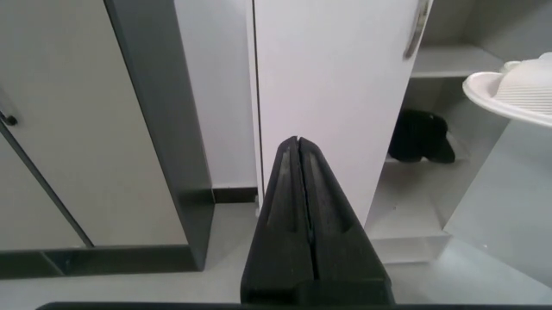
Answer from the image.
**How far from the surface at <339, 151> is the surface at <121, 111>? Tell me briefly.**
Roughly 37.7 cm in a straight line.

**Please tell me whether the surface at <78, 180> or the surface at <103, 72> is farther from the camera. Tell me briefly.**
Probably the surface at <78, 180>.

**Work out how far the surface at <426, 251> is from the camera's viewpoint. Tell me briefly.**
The depth is 81.1 cm.

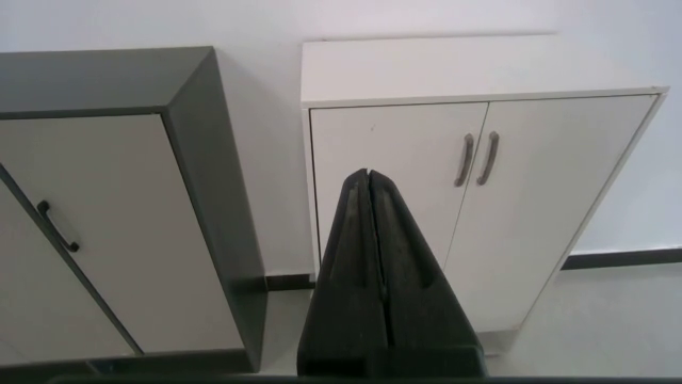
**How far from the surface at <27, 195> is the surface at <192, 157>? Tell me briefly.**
Roughly 24.6 cm in a straight line.

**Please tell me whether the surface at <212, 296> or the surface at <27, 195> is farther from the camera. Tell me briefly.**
Probably the surface at <212, 296>.

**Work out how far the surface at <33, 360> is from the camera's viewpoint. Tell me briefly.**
The depth is 83.5 cm.

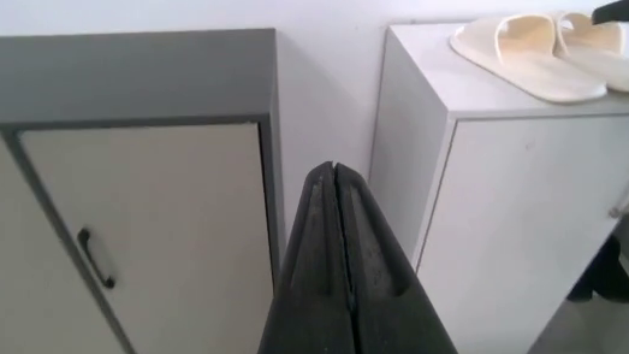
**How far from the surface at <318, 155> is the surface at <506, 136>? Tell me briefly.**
Roughly 38.1 cm in a straight line.

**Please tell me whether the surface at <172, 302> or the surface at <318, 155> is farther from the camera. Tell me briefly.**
Probably the surface at <318, 155>.

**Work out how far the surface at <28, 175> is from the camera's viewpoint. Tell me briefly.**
The depth is 40.3 cm.

